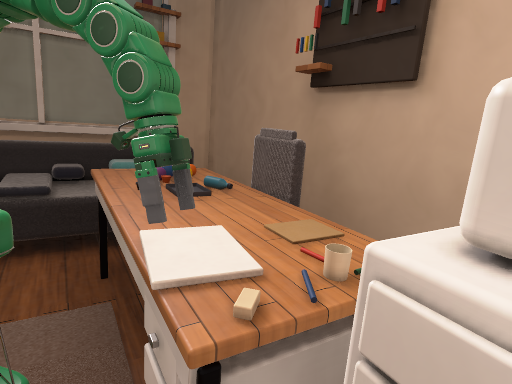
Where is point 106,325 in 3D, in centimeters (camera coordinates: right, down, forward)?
(-82.4, 73.5, 178.1)

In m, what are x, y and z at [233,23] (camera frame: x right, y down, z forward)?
(-0.244, -1.831, 3.512)

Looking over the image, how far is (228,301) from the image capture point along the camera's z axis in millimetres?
714

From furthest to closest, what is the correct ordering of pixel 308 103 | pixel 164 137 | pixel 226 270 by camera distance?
1. pixel 308 103
2. pixel 226 270
3. pixel 164 137

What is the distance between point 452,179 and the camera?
1623 mm

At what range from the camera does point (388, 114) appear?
6.298 ft

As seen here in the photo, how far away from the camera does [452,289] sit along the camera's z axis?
0.35 metres

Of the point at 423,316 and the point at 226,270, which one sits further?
the point at 226,270

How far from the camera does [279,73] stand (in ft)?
9.30

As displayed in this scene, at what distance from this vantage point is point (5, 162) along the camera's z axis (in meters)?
2.81

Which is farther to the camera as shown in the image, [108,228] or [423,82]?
[108,228]

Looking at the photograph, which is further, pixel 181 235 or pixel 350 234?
pixel 350 234

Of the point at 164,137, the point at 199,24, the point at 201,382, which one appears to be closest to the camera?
the point at 164,137

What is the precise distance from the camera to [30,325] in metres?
1.73

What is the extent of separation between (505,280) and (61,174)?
322.3cm

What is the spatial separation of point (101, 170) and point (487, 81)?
2.21m

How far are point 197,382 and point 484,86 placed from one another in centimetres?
167.7

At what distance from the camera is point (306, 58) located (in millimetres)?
2521

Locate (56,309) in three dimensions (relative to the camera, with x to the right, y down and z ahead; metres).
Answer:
(-1.180, 0.695, 1.912)

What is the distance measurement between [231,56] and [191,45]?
0.61 meters

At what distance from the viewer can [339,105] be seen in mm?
2249

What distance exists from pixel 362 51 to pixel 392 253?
1.89 meters

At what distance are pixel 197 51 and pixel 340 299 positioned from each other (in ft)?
12.49
